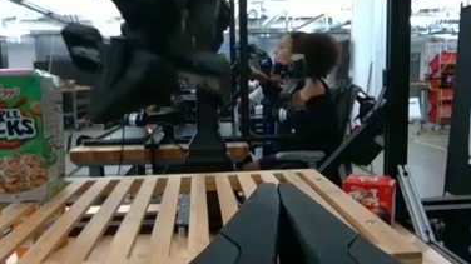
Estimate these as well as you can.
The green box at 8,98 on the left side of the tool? yes
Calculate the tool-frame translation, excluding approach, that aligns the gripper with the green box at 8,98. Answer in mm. left by 230 millimetres, then down by 43 millimetres
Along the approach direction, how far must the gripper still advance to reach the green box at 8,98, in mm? 266 millimetres
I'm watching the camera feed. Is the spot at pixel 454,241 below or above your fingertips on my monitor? below
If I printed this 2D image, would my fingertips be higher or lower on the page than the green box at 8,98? lower
